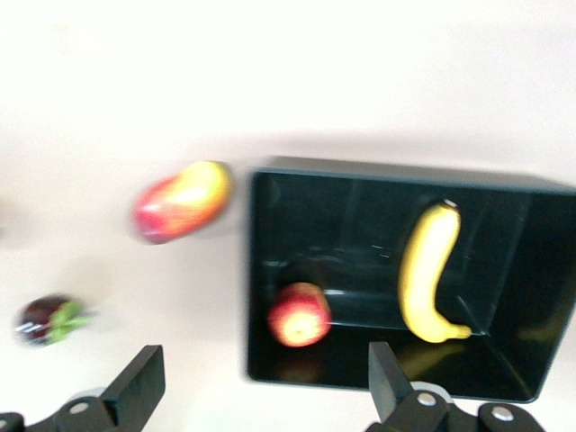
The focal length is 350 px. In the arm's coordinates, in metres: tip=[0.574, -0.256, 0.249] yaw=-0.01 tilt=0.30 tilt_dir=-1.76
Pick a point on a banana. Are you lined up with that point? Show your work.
Banana: pixel (436, 229)
Going straight down, the gripper lands at: (293, 189)
Error right in the image ≈ 0.156 m
Error up in the image ≈ -0.036 m
Image right, in the arm's axes = (cos(yaw), sin(yaw)) = (cos(-0.01), sin(-0.01)) = (1.000, -0.010)
Image up, in the arm's axes = (-sin(yaw), cos(yaw)) = (0.010, 1.000)
Move = error right × image right + error up × image up = 0.156 × (1.000, -0.010) + (-0.036) × (0.010, 1.000) = (0.156, -0.038) m
Goal = tip + move = (0.574, -0.256) + (0.156, -0.038) = (0.730, -0.294) m
Length of the move = √(0.156² + (-0.038)²) = 0.161 m
Lined up (within 0.02 m)? 0.161 ≥ 0.02, so no
